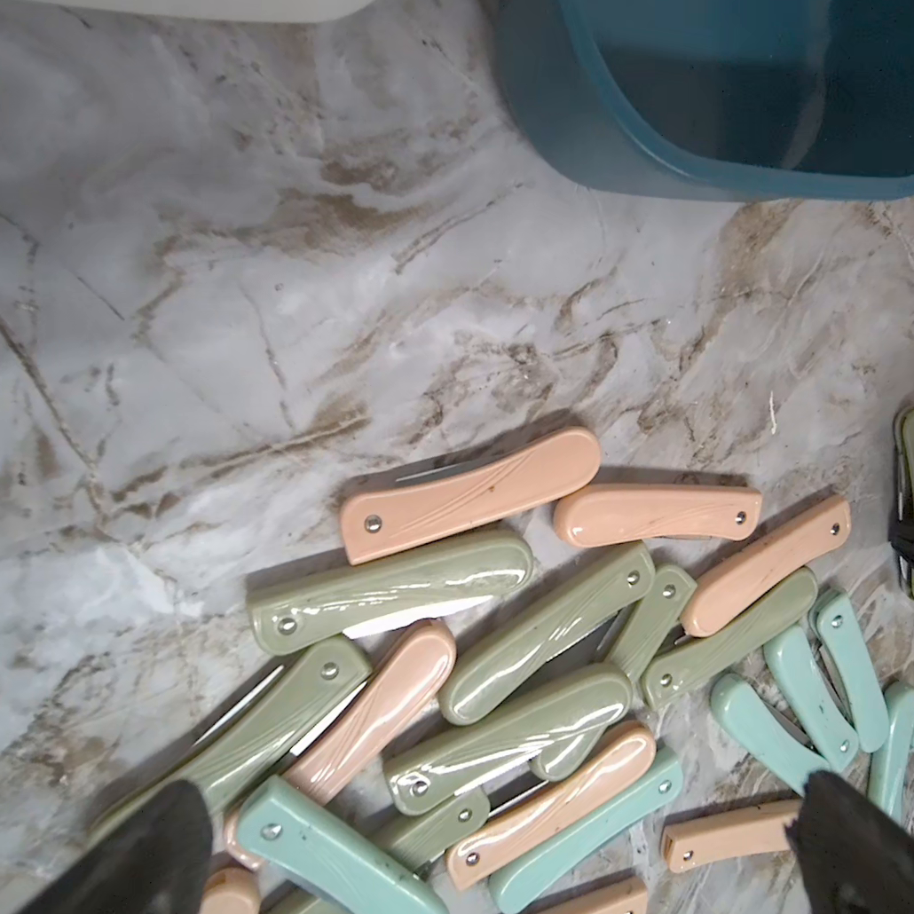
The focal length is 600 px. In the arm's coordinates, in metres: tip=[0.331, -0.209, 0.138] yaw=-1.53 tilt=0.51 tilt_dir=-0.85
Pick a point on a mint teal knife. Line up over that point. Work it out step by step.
Mint teal knife: pixel (533, 873)
Going straight down, the gripper lands at: (366, 576)
Gap right in the picture ~ 0.064 m
Gap up in the picture ~ -0.129 m
Picture right, in the arm's axes = (cos(yaw), sin(yaw)) = (cos(-1.53), sin(-1.53)) = (0.041, -0.999)
Picture up, in the arm's axes = (-sin(yaw), cos(yaw)) = (0.999, 0.041)
Move = gap right * picture right + gap up * picture up = 0.064 * (0.041, -0.999) + (-0.129) * (0.999, 0.041) = (-0.126, -0.069) m
New position = tip + move = (0.331, -0.209) + (-0.126, -0.069) = (0.205, -0.278) m
Distance to move = sqrt((-0.126)**2 + (-0.069)**2) = 0.144 m
Lined up before the move (within 0.02 m)? 0.144 >= 0.02, so no
